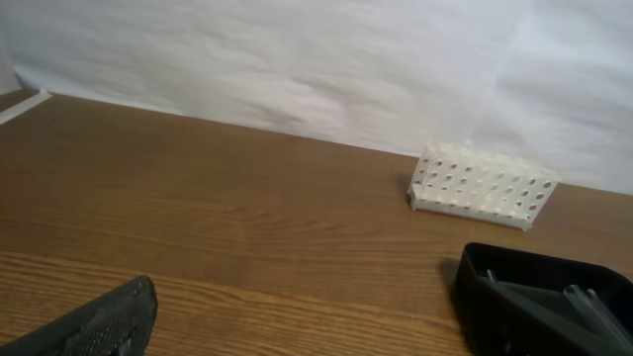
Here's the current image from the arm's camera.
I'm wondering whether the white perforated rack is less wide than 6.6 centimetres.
No.
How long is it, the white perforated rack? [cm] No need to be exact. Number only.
19
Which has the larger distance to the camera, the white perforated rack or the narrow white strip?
narrow white strip
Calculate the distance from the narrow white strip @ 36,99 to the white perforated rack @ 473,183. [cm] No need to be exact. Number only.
78
